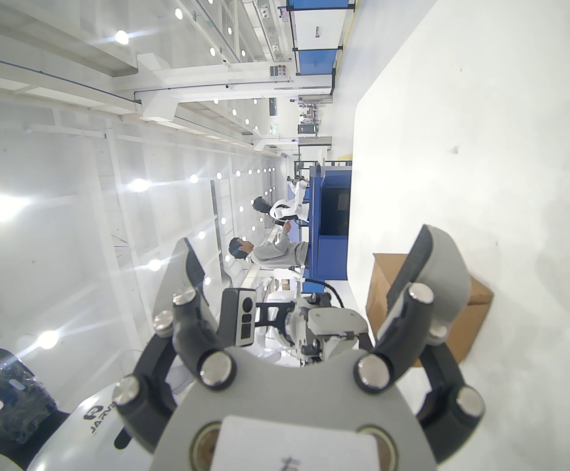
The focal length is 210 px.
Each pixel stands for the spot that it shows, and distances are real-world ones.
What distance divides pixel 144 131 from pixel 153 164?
26.85 inches

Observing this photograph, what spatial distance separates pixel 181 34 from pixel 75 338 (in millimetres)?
6158

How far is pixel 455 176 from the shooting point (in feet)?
0.742

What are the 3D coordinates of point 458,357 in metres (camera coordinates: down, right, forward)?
(0.132, 0.167, 0.201)

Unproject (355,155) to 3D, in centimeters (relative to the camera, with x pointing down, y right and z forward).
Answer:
(-22.0, 21.1, 68.3)

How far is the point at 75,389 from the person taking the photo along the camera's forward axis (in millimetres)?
2851

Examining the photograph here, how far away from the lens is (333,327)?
203 mm

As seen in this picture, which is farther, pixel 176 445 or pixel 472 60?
pixel 472 60

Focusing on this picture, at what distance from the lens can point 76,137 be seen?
315.5 cm

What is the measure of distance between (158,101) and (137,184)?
171.8 cm

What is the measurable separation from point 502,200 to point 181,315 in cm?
24.1

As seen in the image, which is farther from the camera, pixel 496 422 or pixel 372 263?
pixel 372 263

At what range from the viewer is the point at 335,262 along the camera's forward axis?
1.134 m

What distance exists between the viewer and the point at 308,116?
575.0cm

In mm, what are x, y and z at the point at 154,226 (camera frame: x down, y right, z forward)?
(44, -2801, 4298)

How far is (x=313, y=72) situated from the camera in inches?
192.16

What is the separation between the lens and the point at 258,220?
6.977 meters

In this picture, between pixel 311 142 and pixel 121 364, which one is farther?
pixel 311 142

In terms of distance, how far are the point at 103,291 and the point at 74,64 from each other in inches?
153.55

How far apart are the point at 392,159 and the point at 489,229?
244 mm

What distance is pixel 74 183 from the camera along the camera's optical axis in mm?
3125

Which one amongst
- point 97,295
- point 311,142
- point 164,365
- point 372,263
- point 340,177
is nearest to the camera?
point 164,365

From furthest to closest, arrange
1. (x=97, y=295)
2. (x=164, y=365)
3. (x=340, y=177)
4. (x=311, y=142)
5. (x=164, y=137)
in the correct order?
(x=311, y=142), (x=164, y=137), (x=97, y=295), (x=340, y=177), (x=164, y=365)
